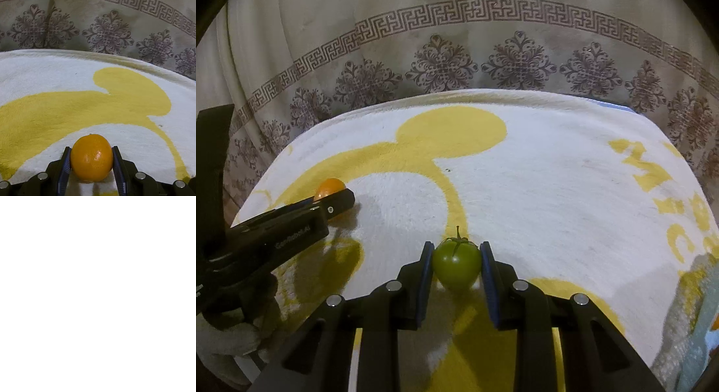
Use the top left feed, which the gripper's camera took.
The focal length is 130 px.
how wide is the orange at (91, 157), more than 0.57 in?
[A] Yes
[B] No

A

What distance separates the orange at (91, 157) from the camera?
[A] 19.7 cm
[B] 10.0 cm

B

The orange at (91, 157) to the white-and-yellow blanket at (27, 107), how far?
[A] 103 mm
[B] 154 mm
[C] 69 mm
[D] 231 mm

A

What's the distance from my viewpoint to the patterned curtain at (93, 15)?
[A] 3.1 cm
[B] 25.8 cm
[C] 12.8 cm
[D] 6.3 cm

B

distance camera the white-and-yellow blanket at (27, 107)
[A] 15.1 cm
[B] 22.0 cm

A

